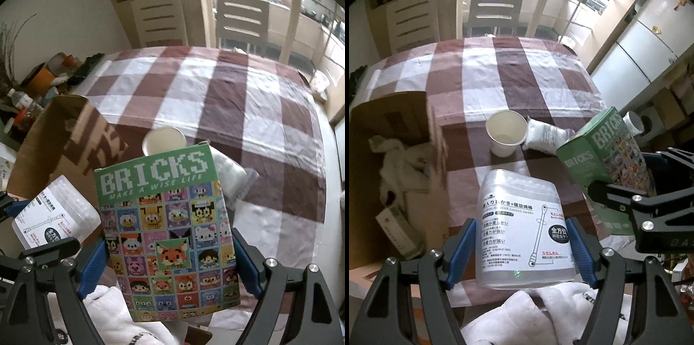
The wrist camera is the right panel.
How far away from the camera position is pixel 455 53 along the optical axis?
397mm

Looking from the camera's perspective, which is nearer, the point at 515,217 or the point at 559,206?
the point at 515,217

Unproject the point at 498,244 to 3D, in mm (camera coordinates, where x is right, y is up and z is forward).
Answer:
(-13, -40, 85)

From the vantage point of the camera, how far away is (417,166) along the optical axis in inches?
9.63

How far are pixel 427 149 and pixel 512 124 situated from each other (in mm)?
167

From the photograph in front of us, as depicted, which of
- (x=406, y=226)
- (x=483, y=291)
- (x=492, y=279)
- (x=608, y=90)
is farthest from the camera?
(x=608, y=90)

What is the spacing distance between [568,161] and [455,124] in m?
0.28

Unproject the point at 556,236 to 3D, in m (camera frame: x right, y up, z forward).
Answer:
(0.022, -0.042, 0.099)

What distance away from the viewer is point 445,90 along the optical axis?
35.1 centimetres

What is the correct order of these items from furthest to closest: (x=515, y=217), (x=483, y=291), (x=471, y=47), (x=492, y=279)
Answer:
(x=471, y=47), (x=483, y=291), (x=515, y=217), (x=492, y=279)

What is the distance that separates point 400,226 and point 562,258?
0.25m

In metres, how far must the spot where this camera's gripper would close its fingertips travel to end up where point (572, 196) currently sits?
0.25

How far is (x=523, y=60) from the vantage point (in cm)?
44.7

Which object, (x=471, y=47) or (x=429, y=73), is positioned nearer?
(x=429, y=73)

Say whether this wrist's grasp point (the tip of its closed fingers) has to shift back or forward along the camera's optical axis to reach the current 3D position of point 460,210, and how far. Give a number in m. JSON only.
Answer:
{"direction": "forward", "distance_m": 0.158}

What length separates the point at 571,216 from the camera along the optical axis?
0.34m

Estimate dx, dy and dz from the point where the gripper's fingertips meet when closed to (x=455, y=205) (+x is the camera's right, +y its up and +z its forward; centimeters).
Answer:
(-12.4, -2.2, 15.9)

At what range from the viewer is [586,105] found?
45.2 centimetres

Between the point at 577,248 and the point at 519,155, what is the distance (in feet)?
0.89

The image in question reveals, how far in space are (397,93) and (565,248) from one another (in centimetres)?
25.8

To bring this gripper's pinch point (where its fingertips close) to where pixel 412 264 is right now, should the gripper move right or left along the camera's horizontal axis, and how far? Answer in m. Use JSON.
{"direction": "left", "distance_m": 0.063}

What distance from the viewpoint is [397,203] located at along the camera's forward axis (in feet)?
0.71

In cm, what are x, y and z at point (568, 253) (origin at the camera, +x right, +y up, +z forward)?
(3.1, -5.3, 9.5)

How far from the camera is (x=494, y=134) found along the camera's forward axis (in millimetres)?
331

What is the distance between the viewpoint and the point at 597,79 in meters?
1.36

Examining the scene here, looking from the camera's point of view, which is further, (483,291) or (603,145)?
(483,291)
